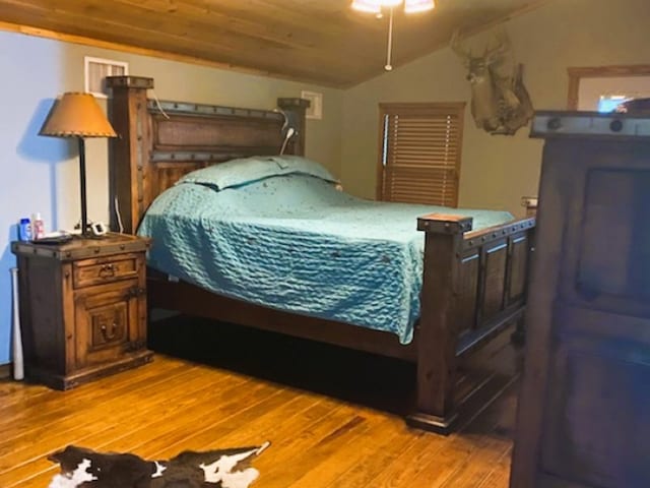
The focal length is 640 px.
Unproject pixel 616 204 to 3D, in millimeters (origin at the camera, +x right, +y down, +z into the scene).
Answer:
(618, -83, 1359)

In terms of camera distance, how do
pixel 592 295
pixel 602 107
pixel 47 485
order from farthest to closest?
1. pixel 602 107
2. pixel 47 485
3. pixel 592 295

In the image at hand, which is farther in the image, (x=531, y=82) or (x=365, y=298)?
(x=531, y=82)

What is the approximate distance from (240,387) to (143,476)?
1004 mm

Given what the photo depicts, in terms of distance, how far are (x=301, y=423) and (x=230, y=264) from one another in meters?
0.95

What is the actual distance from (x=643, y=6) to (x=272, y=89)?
9.16 feet

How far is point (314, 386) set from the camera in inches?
134

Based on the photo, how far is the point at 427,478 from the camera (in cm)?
247

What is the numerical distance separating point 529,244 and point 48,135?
284cm

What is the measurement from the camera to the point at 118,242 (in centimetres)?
347

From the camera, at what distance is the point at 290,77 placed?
5195 millimetres

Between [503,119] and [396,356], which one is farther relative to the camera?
[503,119]

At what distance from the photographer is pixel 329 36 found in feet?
15.0

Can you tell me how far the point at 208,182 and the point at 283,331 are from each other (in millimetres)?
1055

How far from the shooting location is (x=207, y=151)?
4.38 m

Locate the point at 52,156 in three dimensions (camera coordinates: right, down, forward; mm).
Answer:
(-1511, -487, 3561)

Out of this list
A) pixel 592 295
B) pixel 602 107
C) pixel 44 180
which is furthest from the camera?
pixel 602 107

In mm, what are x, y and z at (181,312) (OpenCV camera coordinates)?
(-941, 449, 4207)

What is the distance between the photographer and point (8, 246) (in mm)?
3387

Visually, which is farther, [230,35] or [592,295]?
[230,35]

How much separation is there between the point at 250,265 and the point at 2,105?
151cm

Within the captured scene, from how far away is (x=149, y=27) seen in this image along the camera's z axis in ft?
12.2

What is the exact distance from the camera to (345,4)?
3.99 meters
